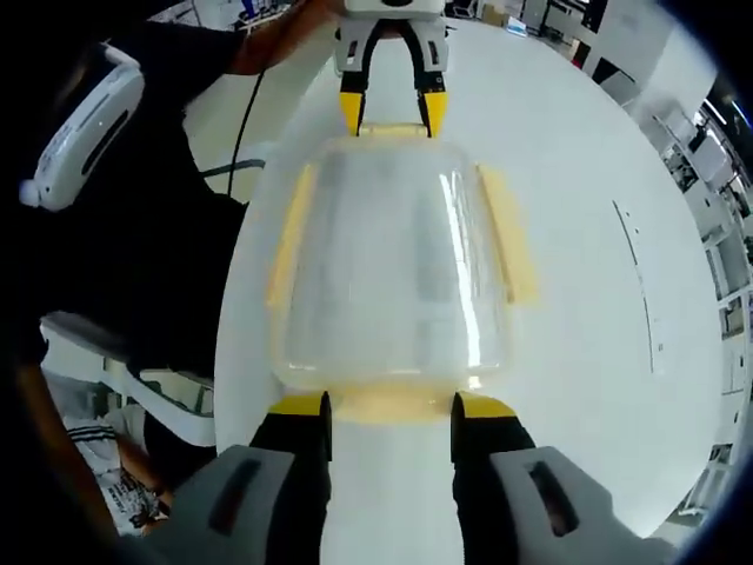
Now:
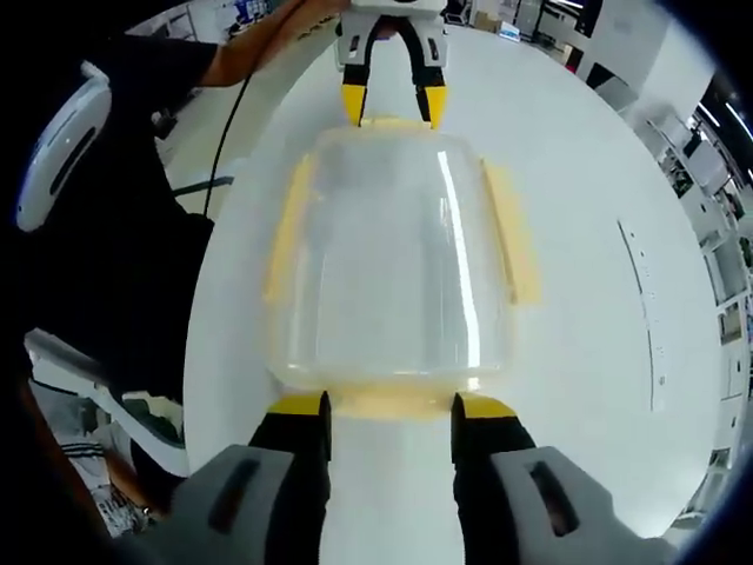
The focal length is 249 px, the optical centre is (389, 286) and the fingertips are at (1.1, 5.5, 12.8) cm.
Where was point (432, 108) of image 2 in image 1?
[431, 115]
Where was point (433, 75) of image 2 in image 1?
[433, 81]
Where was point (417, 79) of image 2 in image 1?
[418, 84]
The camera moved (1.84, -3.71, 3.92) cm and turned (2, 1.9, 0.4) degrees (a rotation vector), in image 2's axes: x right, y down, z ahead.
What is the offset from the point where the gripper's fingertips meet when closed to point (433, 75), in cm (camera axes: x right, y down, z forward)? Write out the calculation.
In image 1: (433, 81)
Lens distortion: too large to triangulate
Depth: about 16.7 cm
Right of the camera: about 4.1 cm
Down from the camera: about -19.7 cm
From the fingertips = (right, down, depth) - fingertips = (4.1, -19.7, 16.7) - (1.1, 5.5, 12.8) = (3.0, -25.2, 3.9) cm
Would the fingertips close on that exact spot? no
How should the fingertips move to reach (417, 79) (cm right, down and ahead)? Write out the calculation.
In image 1: (418, 84)
Lens distortion: too large to triangulate
Depth: about 17.4 cm
Right of the camera: about 2.6 cm
Down from the camera: about -19.7 cm
From the fingertips = (right, down, depth) - fingertips = (2.6, -19.7, 17.4) - (1.1, 5.5, 12.8) = (1.5, -25.2, 4.6) cm
Would the fingertips close on that exact spot? no
